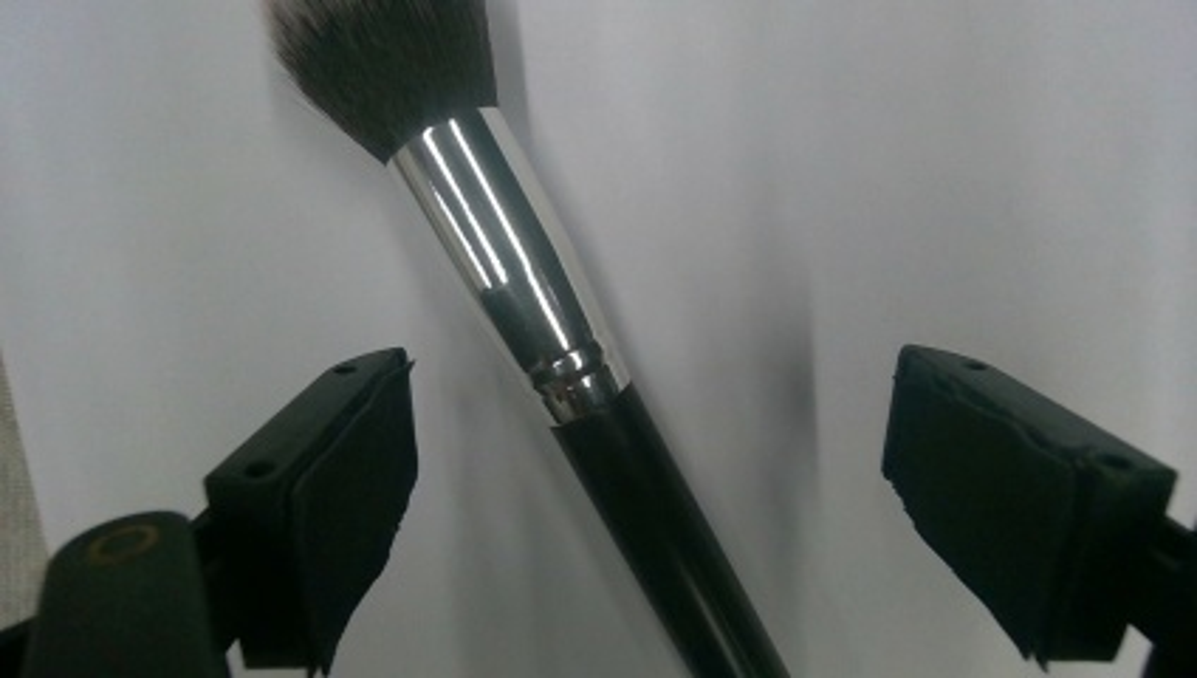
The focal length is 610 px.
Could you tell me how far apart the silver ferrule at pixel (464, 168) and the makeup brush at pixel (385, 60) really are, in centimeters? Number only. 1.9
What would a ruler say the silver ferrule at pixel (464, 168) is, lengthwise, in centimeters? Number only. 5.2
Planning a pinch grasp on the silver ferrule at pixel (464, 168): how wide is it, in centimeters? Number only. 1.8
